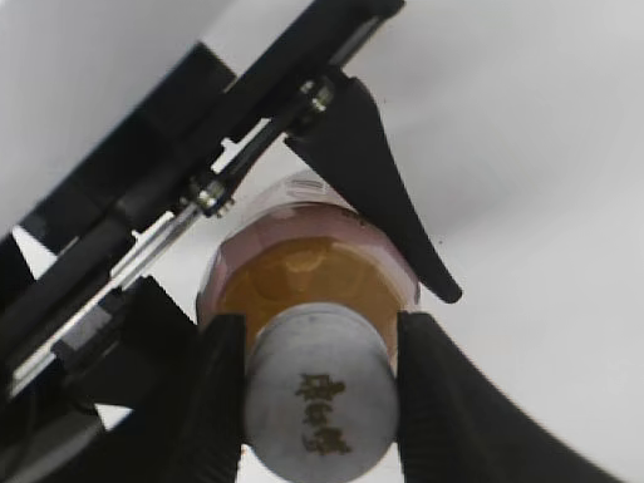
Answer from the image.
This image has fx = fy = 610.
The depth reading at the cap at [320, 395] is 0.108 m.
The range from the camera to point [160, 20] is 0.081 m.
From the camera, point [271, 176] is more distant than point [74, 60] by 0.244 m.
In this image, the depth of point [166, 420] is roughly 0.082 m.
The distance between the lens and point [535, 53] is 0.322 m.
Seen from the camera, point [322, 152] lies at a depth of 0.153 m.
